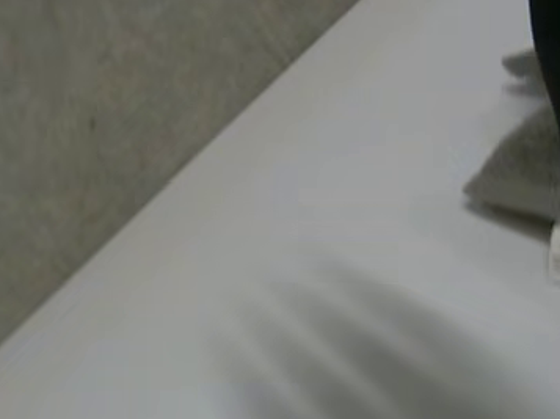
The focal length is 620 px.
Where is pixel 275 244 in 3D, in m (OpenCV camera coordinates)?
(-0.003, 0.024, 0.439)

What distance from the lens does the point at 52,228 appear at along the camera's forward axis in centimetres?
63.5

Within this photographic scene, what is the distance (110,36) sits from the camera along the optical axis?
0.614 metres

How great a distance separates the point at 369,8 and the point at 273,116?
0.178 m

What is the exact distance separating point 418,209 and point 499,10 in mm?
215

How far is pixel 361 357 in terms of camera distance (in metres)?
0.310

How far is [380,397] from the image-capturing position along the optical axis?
28.5 cm

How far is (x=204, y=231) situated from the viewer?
527mm

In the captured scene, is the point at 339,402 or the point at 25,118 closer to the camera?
the point at 339,402

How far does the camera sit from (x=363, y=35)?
62.5 centimetres

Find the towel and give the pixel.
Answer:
(523, 165)

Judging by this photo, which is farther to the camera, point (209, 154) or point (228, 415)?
point (209, 154)

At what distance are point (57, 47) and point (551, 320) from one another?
516mm

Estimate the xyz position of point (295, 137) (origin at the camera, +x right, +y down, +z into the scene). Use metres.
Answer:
(0.014, -0.065, 0.550)

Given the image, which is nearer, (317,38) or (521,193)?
(521,193)

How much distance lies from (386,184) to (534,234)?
125 millimetres

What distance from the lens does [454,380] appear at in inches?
10.50

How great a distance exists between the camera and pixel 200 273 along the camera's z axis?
1.564ft
